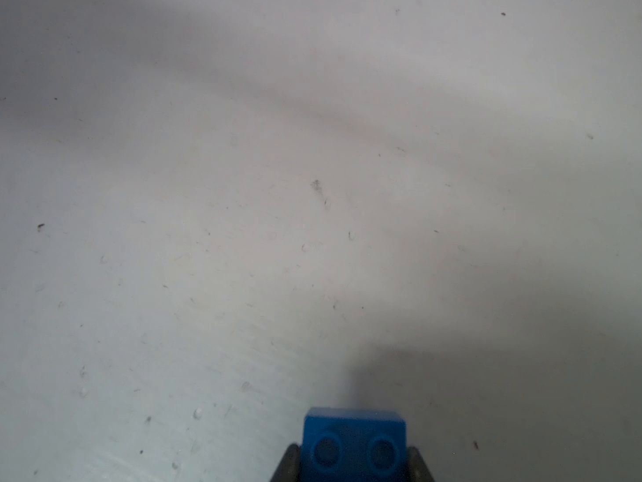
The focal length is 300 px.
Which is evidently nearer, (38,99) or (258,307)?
(258,307)

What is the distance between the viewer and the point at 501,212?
0.503 ft

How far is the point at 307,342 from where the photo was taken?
0.464 ft

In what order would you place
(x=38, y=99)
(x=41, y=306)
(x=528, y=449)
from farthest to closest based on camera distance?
(x=38, y=99) > (x=41, y=306) > (x=528, y=449)

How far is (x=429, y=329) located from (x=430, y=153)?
0.091 m

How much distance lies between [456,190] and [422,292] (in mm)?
57

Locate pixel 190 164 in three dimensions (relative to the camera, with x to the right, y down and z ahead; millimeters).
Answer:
(-69, -39, 169)

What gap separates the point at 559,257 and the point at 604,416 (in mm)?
71

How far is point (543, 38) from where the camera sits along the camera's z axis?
0.606 ft

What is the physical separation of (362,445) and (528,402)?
95 millimetres

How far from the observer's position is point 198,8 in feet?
0.656

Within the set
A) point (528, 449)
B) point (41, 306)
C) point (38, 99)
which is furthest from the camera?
point (38, 99)

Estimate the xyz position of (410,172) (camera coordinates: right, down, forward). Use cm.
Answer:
(5.1, -3.6, 16.2)

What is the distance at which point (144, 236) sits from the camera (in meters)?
0.159

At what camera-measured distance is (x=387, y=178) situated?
0.530 ft

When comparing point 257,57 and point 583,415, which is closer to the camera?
point 583,415

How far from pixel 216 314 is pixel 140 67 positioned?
0.484 feet

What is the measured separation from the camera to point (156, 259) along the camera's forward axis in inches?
6.12

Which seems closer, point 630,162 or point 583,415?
point 583,415

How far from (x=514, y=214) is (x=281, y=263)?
0.128m

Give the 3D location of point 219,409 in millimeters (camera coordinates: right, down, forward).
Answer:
(-43, 68, 137)

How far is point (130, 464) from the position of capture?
13.4 cm

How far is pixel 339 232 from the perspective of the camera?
0.155 meters
